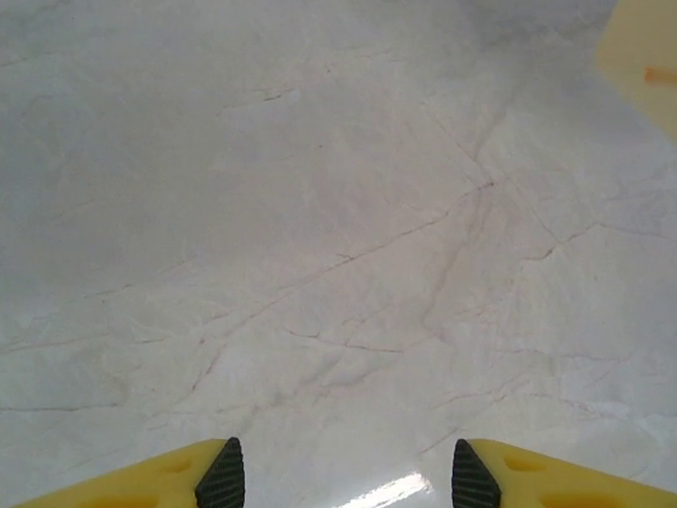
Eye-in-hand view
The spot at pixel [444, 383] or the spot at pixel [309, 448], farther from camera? the spot at pixel [444, 383]
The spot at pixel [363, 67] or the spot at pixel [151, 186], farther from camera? the spot at pixel [363, 67]
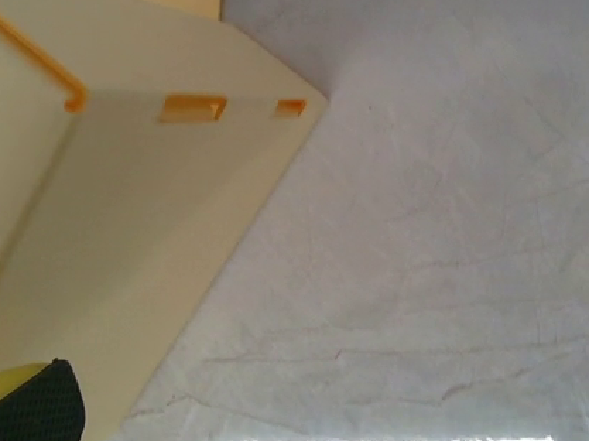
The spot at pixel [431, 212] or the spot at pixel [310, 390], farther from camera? the spot at pixel [310, 390]
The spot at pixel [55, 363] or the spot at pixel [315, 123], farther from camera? the spot at pixel [315, 123]
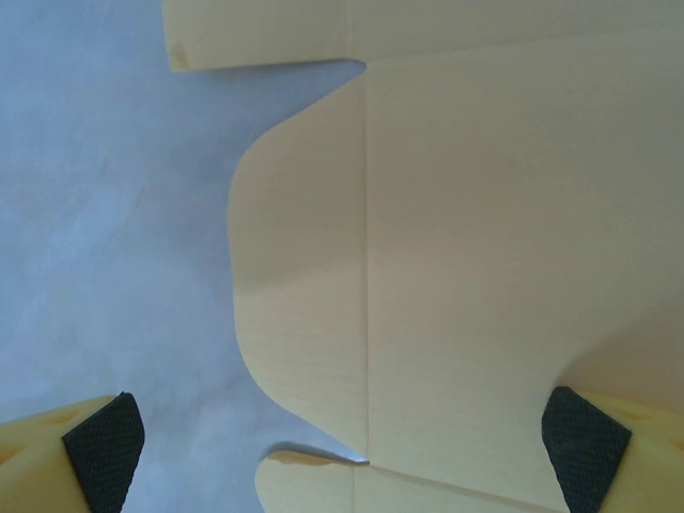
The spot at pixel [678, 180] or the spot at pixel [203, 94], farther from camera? the spot at pixel [203, 94]
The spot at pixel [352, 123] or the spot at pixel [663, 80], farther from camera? the spot at pixel [352, 123]
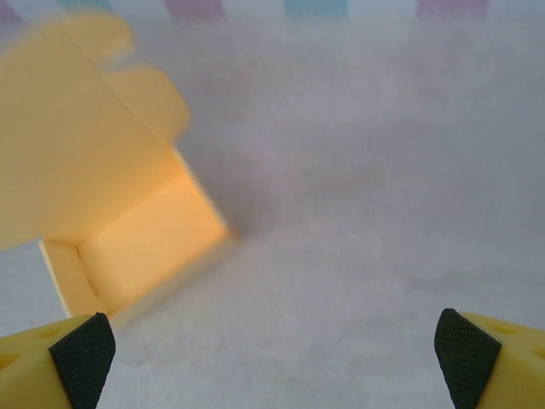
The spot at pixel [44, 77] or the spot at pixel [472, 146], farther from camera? the spot at pixel [472, 146]
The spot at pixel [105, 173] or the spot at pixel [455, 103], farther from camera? the spot at pixel [455, 103]
